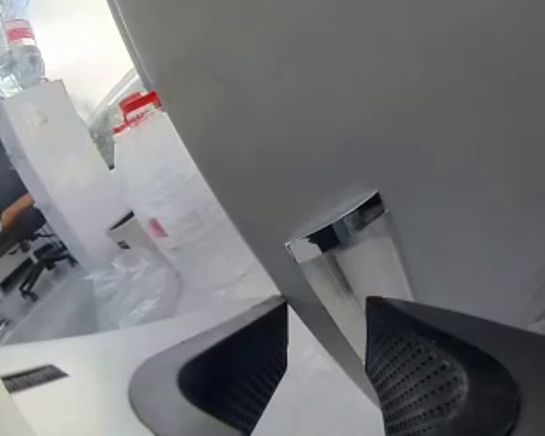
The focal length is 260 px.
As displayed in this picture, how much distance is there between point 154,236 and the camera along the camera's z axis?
2.213 ft

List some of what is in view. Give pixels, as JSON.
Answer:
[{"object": "door", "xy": [353, 35]}]

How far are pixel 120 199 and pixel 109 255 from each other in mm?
233

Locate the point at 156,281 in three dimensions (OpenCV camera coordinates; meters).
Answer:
(-0.338, 0.187, 0.770)

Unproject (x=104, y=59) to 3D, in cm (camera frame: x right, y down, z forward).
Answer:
(-102.9, -85.8, 128.4)

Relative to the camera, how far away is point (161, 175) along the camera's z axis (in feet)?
1.924

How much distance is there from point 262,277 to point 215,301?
0.141 metres

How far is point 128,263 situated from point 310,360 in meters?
0.621

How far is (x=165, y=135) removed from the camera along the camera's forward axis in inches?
22.78

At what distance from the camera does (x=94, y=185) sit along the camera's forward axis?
0.996 metres

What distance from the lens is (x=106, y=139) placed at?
1749mm

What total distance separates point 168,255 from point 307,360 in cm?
44.6

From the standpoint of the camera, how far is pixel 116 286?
761 millimetres

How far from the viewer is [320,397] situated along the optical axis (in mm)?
383

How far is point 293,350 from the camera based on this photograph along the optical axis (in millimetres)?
474
